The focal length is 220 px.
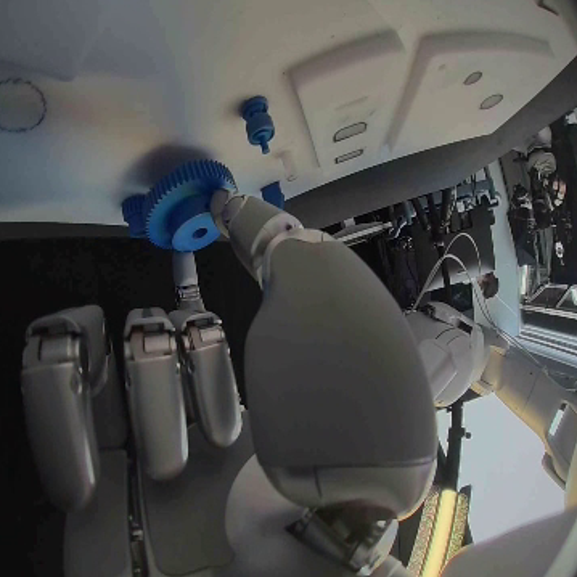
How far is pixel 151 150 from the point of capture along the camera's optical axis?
9.1 centimetres

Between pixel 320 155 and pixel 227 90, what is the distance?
90mm

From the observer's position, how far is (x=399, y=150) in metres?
0.19

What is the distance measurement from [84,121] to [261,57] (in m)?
0.07

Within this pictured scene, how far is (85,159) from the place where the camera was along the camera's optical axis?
0.224 ft

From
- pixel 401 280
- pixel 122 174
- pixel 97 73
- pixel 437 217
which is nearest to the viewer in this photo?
pixel 97 73

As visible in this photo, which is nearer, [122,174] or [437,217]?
[122,174]

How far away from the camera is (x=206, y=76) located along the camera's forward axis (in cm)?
6.5

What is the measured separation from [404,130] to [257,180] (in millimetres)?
127

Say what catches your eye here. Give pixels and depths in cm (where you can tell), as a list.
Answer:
- short blue peg (257, 122): 9.1 cm
- gear (180, 209)

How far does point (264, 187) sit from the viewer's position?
7.78 inches

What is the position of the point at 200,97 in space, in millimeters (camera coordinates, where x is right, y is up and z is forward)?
(-35, 67, 74)

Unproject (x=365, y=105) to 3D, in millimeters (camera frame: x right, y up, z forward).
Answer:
(47, 82, 105)

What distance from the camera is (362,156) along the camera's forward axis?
178 millimetres

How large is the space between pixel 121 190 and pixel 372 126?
172 mm

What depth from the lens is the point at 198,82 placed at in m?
0.07

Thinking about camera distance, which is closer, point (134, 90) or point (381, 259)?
point (134, 90)

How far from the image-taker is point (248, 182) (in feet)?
0.58
